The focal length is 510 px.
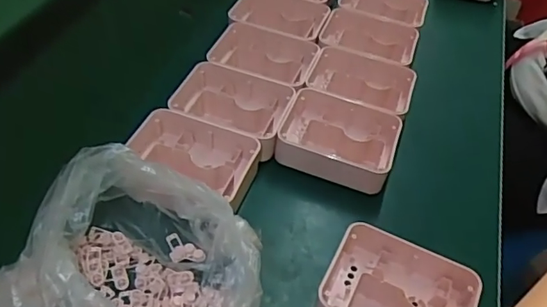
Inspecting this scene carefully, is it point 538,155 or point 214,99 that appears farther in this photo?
point 538,155

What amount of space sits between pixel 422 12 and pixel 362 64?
0.177 m

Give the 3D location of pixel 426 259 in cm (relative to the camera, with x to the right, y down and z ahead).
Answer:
(14.1, 9.8, 46.7)

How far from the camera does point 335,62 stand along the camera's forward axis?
66.0 centimetres

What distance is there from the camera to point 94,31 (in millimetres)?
971

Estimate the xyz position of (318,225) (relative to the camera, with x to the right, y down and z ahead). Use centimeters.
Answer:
(4.7, 7.6, 53.2)

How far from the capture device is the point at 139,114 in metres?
1.077

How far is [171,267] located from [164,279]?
1.4 cm

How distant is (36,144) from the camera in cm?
104.9

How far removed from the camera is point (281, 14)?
69.5 cm

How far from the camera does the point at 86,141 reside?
1.085 meters

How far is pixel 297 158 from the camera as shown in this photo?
554mm

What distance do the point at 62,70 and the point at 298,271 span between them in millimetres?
739

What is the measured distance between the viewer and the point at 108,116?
107.7 centimetres

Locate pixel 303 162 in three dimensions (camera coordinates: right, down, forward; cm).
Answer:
(3.3, 0.9, 55.4)

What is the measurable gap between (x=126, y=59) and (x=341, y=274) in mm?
707

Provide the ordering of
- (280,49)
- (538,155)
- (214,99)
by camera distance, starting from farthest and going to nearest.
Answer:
(538,155) > (280,49) > (214,99)

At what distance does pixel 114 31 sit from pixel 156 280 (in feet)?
2.185

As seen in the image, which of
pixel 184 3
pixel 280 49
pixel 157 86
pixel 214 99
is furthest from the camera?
pixel 157 86

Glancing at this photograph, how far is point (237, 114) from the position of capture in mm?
584

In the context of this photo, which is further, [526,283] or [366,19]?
[526,283]

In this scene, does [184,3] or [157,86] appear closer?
[184,3]

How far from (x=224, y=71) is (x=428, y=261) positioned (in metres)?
0.316
